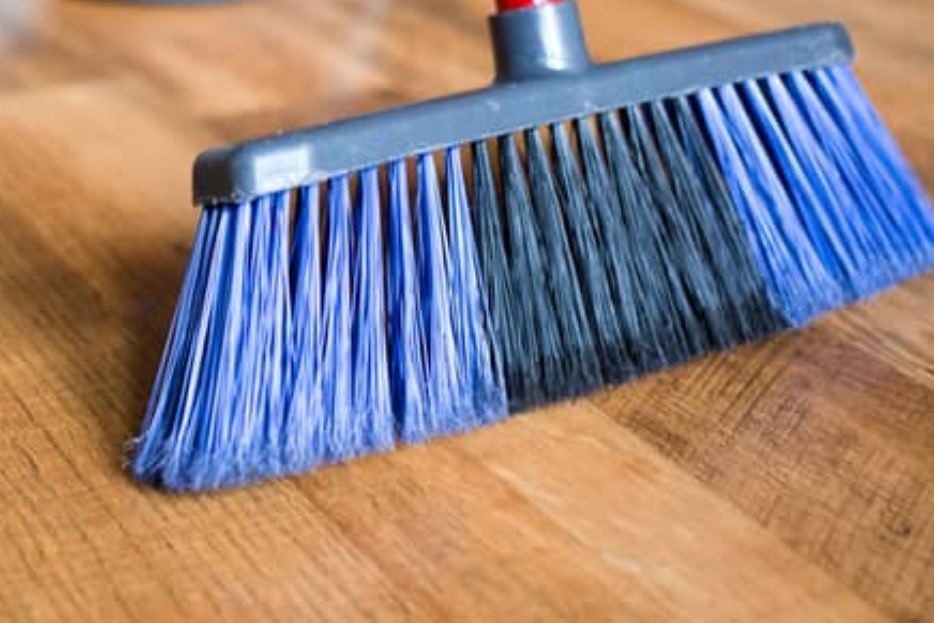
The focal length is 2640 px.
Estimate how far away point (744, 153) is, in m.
1.077
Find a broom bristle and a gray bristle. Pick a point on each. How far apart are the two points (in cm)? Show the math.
Broom bristle: pixel (523, 275), depth ≈ 102.8 cm
Gray bristle: pixel (611, 253), depth ≈ 104.5 cm
Offset in the image plane ≈ 3.7 cm
Depth offset = 104.5 − 102.8 = 1.7 cm
Total distance = √(offset in the image plane² + depth offset²) = √(3.7² + 1.7²) = 4.1 cm
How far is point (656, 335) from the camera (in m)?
1.045
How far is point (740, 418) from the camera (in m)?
1.025
